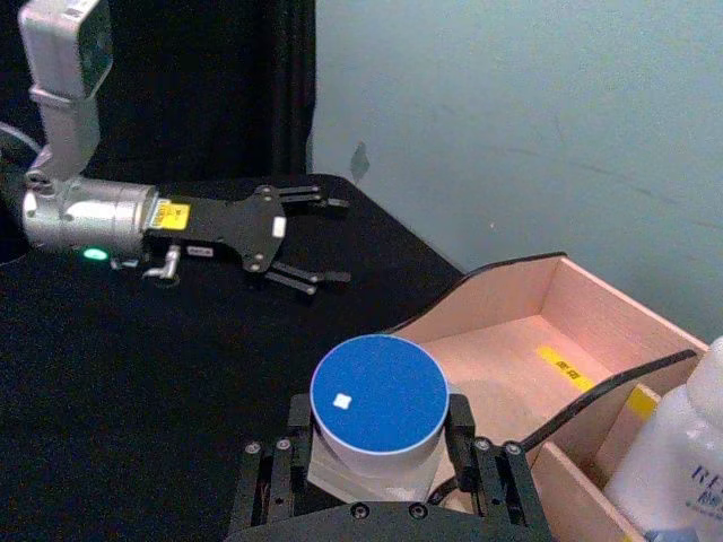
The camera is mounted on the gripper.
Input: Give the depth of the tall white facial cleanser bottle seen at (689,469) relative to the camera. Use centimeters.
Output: 16.8
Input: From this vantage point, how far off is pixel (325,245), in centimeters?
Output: 60.9
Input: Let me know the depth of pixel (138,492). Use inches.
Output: 11.4
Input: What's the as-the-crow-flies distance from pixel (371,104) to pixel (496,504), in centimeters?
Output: 69.4
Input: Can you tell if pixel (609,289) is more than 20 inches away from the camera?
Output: no
